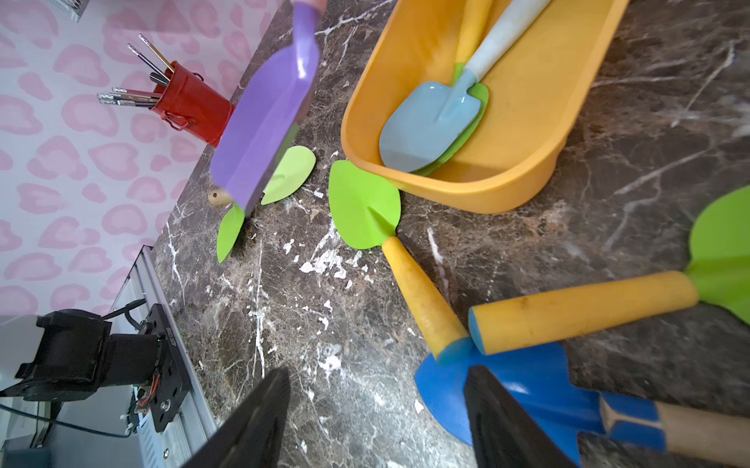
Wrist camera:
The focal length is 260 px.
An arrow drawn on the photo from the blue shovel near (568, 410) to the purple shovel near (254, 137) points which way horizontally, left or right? left
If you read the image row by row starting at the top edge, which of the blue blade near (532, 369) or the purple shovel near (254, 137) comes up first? the purple shovel
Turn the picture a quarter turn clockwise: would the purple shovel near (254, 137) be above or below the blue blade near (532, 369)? above
